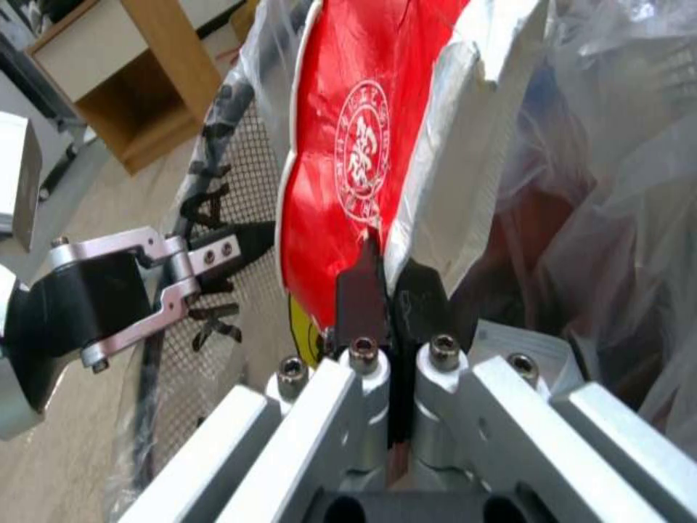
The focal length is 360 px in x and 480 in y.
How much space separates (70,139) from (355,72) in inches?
101.35

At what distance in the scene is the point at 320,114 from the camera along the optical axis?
0.159 meters

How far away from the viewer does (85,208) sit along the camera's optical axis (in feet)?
5.127

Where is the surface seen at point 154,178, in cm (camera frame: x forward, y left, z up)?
(138.4, 77.1, 25.1)

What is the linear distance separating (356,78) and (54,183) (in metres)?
2.493

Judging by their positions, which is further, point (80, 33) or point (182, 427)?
point (80, 33)

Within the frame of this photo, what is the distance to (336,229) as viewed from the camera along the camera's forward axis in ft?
0.495

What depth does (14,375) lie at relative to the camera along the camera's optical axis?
0.461ft

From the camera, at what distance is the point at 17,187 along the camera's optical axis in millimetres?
156

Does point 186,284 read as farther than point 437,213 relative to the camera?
Yes

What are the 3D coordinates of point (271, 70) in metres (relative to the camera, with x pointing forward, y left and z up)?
(0.198, 0.044, 0.081)

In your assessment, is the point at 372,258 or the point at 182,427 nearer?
the point at 372,258

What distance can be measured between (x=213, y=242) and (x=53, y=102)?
2.536m

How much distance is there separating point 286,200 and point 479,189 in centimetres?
9.4

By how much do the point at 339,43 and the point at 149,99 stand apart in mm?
1686

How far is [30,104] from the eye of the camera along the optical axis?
1918 millimetres

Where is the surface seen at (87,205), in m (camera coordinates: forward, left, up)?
(1.570, 1.176, 0.192)

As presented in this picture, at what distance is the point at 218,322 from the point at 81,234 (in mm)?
1592

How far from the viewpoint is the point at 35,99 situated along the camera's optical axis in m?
1.973

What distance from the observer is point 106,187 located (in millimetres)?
1583

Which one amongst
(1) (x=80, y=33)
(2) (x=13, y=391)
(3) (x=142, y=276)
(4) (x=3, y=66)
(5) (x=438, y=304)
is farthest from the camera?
(4) (x=3, y=66)

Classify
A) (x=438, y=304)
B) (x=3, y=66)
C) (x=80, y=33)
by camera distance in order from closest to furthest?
(x=438, y=304) → (x=80, y=33) → (x=3, y=66)

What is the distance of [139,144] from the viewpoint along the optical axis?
1.472 metres
